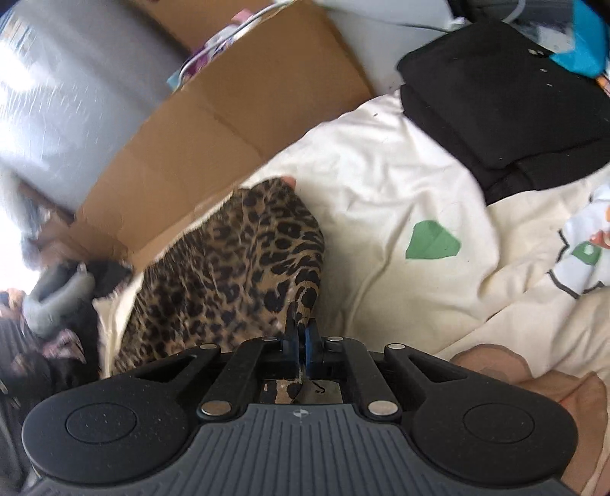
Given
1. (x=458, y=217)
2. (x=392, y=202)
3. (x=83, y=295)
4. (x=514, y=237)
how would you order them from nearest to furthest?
(x=514, y=237) < (x=458, y=217) < (x=392, y=202) < (x=83, y=295)

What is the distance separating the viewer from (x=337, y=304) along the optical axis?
0.274 m

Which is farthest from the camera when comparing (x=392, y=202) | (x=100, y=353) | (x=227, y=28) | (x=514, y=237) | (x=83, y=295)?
(x=83, y=295)

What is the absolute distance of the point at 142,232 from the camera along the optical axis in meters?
0.685

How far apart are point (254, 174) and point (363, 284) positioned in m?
0.310

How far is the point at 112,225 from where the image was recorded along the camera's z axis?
647mm

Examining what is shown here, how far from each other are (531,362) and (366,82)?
44.0 cm

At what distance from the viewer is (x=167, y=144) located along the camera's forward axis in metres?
0.465

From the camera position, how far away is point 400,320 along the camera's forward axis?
22.9 cm

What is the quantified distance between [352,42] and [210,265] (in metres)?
0.395

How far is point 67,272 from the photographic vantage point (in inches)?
26.66

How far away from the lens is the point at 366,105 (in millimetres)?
389

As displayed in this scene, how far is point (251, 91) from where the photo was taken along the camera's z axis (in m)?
0.379

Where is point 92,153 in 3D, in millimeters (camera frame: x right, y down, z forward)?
(-480, -247, 487)

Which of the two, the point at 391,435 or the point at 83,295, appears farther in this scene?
the point at 83,295

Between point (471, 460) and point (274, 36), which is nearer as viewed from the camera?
point (471, 460)

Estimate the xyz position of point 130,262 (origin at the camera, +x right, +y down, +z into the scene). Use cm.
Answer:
(-50.2, 0.6, 72.8)

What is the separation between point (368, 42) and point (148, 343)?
57.5 cm

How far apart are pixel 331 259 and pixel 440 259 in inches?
4.60

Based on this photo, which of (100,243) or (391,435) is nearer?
(391,435)

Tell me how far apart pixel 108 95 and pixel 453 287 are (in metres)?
0.660

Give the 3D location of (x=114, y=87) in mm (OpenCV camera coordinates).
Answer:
(-379, -350, 399)

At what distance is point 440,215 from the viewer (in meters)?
0.246
